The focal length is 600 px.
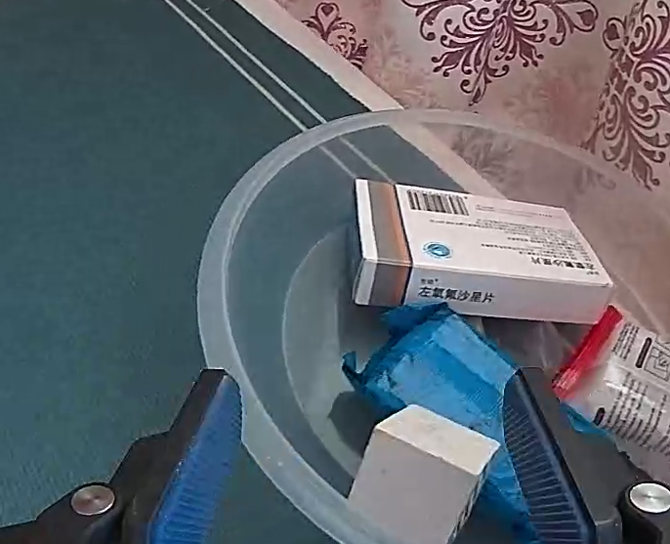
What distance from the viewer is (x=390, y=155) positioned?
0.888 feet

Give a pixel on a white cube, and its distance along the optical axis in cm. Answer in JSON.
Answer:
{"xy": [422, 476], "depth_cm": 15.0}

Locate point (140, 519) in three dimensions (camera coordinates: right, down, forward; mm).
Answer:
(-28, 35, 77)

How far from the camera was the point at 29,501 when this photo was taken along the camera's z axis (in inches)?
6.38

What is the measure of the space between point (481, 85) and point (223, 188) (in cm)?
19.1

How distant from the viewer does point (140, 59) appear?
1.097 feet

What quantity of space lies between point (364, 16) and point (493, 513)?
1.439ft

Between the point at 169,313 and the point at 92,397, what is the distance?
45 millimetres

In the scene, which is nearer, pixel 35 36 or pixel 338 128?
pixel 338 128

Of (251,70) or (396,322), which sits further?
(251,70)

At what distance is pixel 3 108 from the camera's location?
0.284m

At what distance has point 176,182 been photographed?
269 mm

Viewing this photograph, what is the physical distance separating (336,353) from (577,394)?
0.089 meters

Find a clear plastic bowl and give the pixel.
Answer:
[234, 242]

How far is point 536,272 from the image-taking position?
21.6 cm

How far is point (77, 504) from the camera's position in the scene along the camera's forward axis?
0.079 m

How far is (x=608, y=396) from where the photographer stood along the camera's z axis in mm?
195

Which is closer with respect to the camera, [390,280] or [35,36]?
[390,280]

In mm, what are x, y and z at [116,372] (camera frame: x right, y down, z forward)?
(-77, 36, 200)
